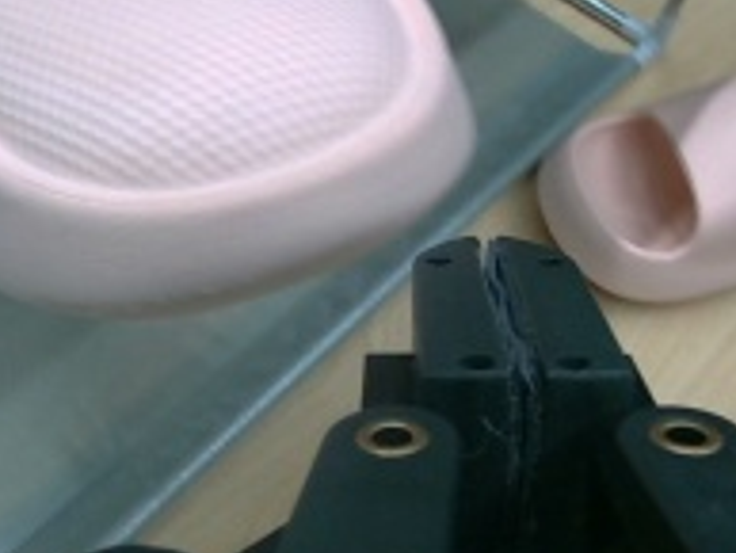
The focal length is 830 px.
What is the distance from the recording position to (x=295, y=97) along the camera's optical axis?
12.4 centimetres

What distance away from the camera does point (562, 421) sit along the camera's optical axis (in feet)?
0.273

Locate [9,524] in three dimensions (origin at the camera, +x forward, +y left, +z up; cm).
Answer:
(30.0, 12.7, -8.9)

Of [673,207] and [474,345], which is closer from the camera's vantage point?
[474,345]

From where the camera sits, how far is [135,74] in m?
0.124

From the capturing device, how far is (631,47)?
50.0 cm

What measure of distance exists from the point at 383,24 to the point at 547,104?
0.341 metres

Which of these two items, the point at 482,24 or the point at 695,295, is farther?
the point at 482,24

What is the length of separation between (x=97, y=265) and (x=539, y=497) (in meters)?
0.068

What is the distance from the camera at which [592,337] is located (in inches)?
3.58

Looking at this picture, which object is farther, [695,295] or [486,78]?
[486,78]

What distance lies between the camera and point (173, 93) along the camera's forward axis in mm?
122

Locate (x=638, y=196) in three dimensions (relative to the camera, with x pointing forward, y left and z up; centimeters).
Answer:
(38.8, -12.9, 3.8)

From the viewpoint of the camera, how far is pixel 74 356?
1.120 ft

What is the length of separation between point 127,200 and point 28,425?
23.9 centimetres

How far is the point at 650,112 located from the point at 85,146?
33.5cm

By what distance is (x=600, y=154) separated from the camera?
395mm

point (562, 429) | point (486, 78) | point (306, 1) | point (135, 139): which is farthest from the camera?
point (486, 78)

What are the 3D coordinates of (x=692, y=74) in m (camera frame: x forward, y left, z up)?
(0.494, -0.196, 0.122)

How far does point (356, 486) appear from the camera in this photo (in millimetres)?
71

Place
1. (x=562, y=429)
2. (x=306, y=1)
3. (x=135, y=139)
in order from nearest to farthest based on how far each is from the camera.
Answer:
(x=562, y=429), (x=135, y=139), (x=306, y=1)

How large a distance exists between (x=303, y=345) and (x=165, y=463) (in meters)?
0.075

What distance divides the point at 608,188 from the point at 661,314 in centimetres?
6.5
